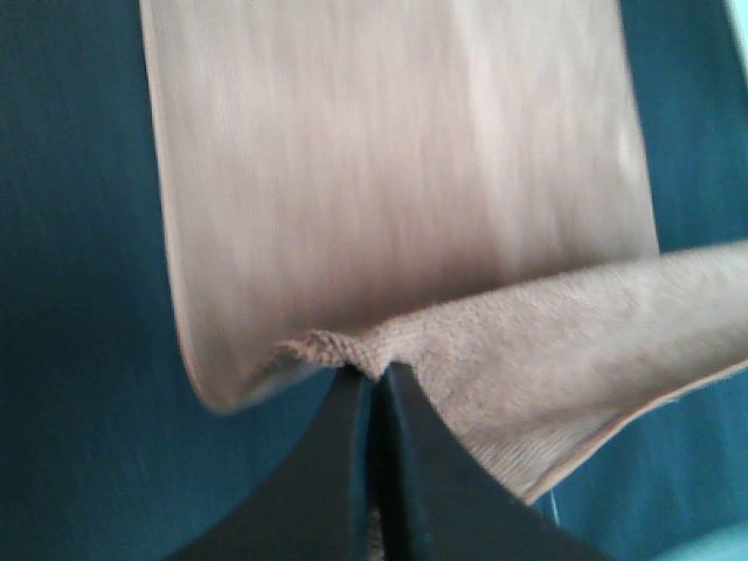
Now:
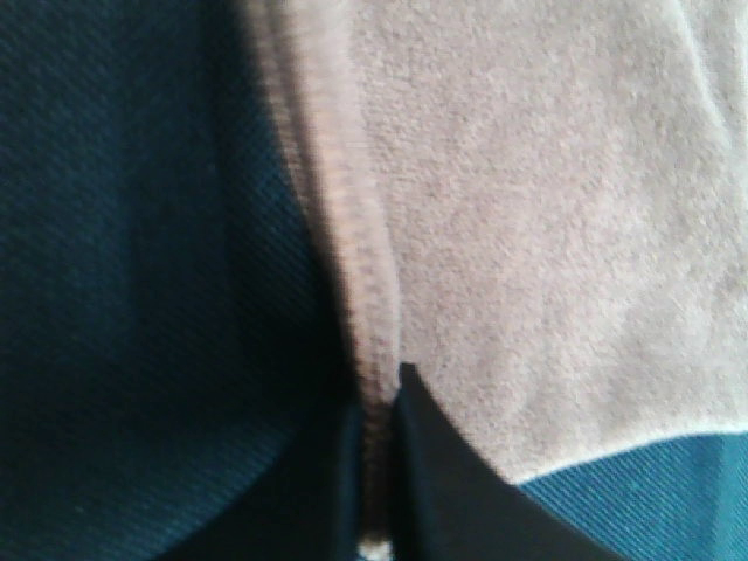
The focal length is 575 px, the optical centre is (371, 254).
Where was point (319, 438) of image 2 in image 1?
on the gripper
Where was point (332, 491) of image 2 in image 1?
on the gripper
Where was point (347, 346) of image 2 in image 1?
moved
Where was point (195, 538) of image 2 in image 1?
on the gripper
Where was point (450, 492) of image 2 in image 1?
on the gripper
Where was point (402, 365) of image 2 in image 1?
on the gripper
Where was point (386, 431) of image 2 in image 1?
on the gripper
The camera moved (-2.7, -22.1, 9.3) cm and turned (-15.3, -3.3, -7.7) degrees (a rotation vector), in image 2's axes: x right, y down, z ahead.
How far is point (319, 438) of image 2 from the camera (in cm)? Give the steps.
Same point in image 1: it moves with the camera, so can't triangulate
Depth ≈ 8.7 cm
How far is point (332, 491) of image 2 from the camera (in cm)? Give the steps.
Same point in image 1: it moves with the camera, so can't triangulate
Depth ≈ 7.3 cm
